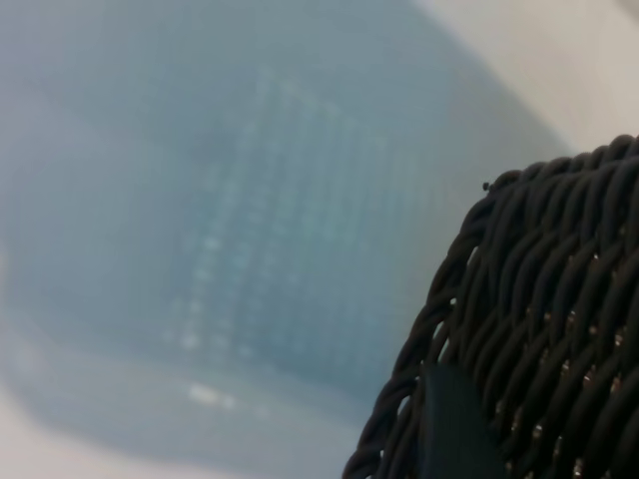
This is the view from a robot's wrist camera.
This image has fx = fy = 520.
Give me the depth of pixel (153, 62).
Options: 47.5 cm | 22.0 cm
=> 22.0 cm
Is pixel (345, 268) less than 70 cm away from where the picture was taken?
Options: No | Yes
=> Yes
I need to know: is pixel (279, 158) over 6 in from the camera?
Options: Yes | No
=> Yes
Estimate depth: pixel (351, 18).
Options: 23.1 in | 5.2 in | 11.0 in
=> 11.0 in
